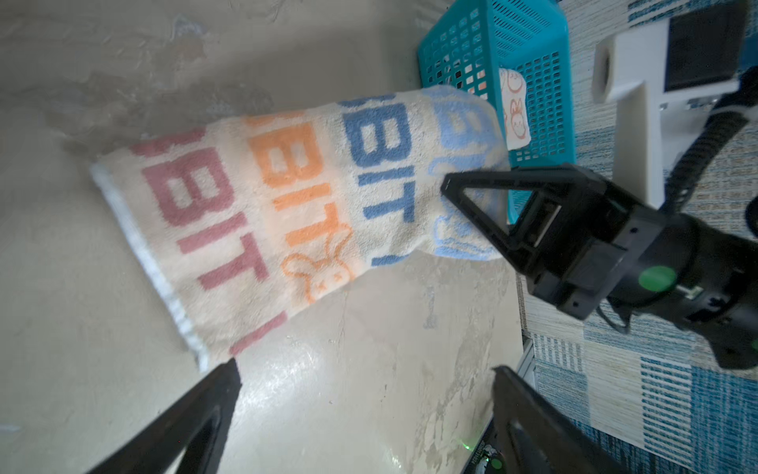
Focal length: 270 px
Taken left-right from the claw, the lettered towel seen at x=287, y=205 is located 5.0 centimeters left.
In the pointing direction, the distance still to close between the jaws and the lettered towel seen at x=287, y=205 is 10.5 centimeters.
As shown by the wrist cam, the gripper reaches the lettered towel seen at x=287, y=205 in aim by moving up.
